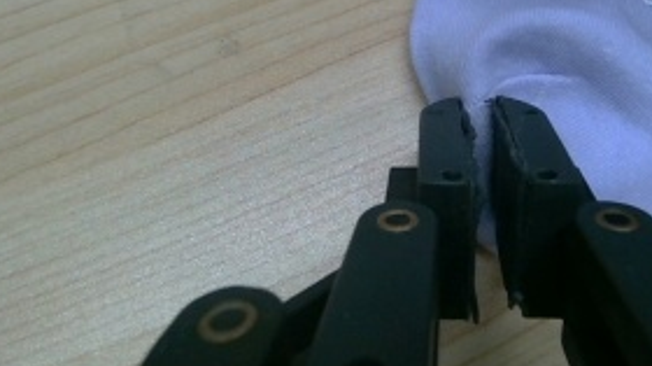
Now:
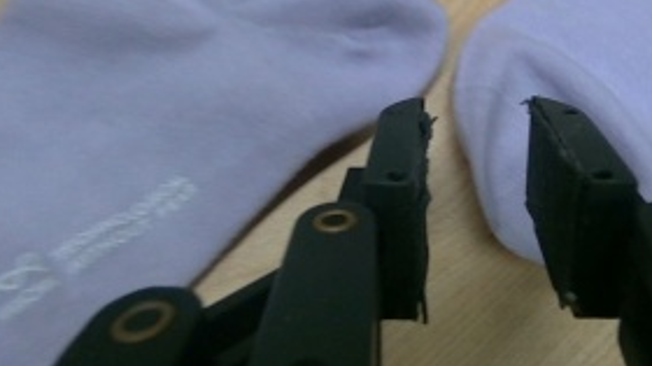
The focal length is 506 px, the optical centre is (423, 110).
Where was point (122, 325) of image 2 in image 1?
on the gripper
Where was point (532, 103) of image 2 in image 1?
on the gripper
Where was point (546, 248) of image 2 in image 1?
on the gripper
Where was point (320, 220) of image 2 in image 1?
on the gripper
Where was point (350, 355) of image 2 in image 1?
on the gripper
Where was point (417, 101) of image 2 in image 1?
on the gripper
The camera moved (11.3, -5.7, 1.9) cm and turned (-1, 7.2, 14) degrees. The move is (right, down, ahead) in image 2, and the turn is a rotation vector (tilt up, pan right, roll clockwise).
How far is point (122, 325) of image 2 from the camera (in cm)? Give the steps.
In image 1: it moves with the camera, so can't triangulate
Depth by eye ≈ 5.6 cm
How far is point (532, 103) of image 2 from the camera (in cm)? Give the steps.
In image 1: it moves with the camera, so can't triangulate
Depth by eye ≈ 9.5 cm
